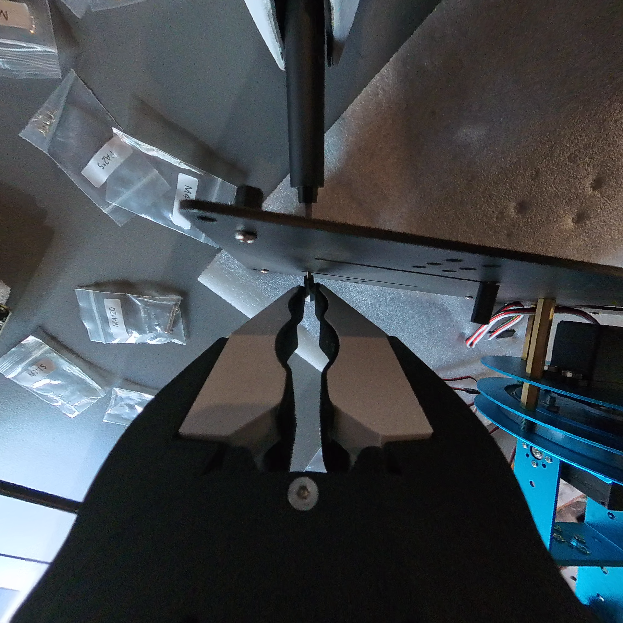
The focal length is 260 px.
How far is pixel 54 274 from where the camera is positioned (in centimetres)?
16.2

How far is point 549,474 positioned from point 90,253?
294mm

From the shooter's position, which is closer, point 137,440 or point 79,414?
point 137,440

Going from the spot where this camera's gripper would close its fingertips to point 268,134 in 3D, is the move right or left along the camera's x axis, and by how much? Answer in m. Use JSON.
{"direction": "left", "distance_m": 0.024}

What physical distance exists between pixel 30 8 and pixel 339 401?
20.8cm

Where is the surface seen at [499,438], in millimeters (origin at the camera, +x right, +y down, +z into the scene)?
(214, 144, 297)

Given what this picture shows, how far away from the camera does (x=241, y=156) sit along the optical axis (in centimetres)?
15.0

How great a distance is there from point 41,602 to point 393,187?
0.653 ft

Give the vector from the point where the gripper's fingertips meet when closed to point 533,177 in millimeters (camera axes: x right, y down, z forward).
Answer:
(149, -75, 22)

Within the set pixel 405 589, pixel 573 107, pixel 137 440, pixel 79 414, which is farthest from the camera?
pixel 79 414

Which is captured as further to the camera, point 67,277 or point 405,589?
point 67,277

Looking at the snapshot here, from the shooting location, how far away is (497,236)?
0.618ft

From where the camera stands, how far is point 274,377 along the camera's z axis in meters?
0.080

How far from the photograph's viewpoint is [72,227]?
6.02 inches

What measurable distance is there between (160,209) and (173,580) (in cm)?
16.4

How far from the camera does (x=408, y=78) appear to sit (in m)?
0.142

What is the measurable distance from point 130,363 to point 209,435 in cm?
17.2

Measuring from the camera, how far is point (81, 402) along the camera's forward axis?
0.199 meters

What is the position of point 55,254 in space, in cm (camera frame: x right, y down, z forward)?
(-15.4, -3.4, 15.8)

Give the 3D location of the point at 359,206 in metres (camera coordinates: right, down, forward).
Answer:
(0.031, -0.067, 0.167)

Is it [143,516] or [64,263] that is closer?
[143,516]

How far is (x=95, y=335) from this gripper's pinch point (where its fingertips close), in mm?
156

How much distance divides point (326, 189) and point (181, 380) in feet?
0.442

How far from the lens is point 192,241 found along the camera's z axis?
166 millimetres

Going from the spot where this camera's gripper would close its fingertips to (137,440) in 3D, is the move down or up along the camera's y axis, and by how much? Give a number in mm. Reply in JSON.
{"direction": "down", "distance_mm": 46}

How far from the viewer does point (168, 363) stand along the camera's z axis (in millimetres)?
200

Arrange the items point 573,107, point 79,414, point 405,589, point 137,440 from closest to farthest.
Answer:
point 405,589, point 137,440, point 573,107, point 79,414
